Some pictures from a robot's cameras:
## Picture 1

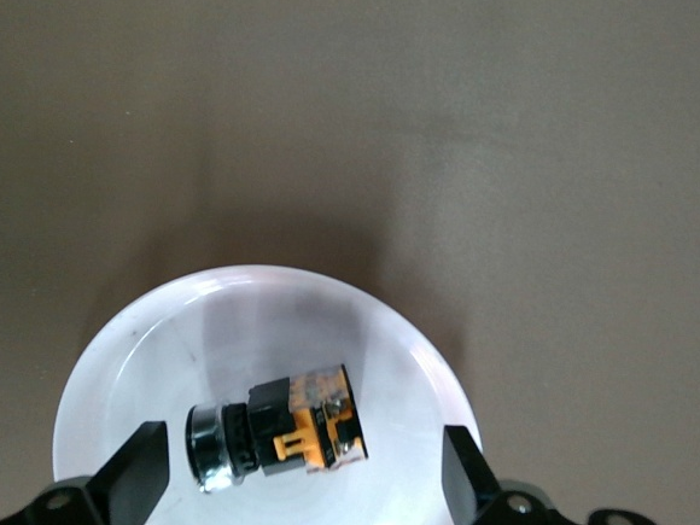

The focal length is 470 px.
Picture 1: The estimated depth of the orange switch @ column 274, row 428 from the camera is 6.6 inches.
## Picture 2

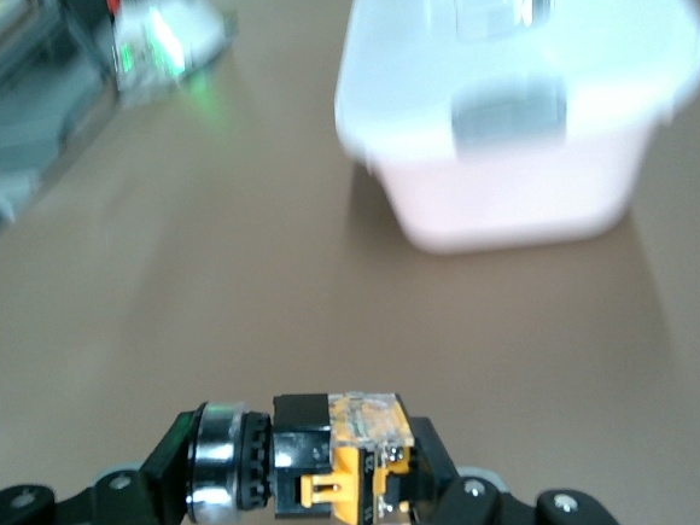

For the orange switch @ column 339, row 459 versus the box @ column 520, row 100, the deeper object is the box.
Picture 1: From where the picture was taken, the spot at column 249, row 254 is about 8.0 inches away.
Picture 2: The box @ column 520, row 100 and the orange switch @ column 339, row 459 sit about 9.6 inches from each other.
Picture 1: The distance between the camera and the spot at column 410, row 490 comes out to 8.3 inches.
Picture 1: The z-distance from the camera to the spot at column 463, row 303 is 8.1 inches.
